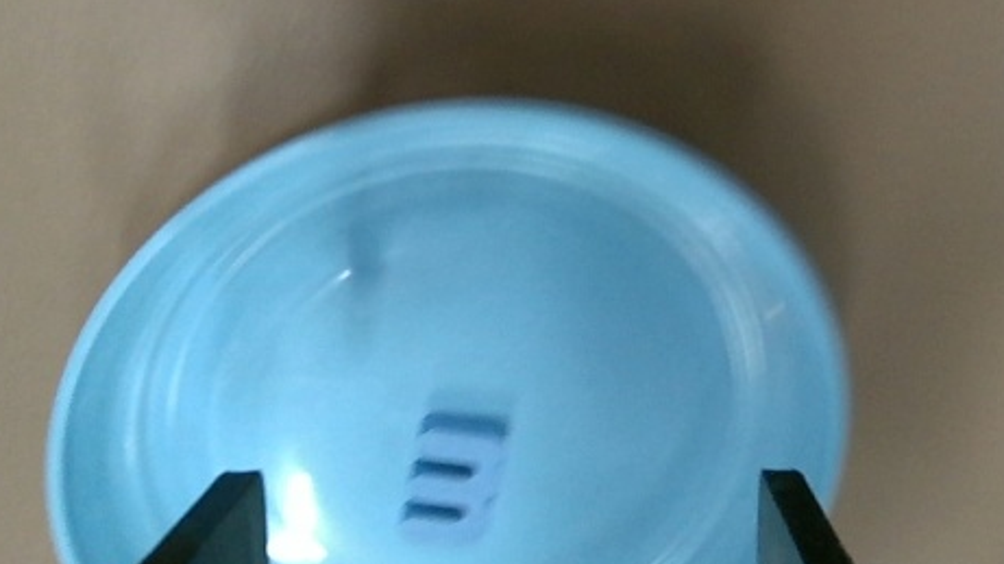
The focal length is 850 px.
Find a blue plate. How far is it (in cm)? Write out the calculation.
Position in the image: (584, 273)
Edges: (57, 393), (848, 393)
Size in the image = 848 - 57 = 791 px
Actual size ~ 19.0 cm
Depth = focal length * actual size / size in the image = 850 * 19.0 / 791 = 20.4 cm
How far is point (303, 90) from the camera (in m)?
0.20
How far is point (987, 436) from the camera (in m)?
0.27
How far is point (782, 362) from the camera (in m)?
0.23
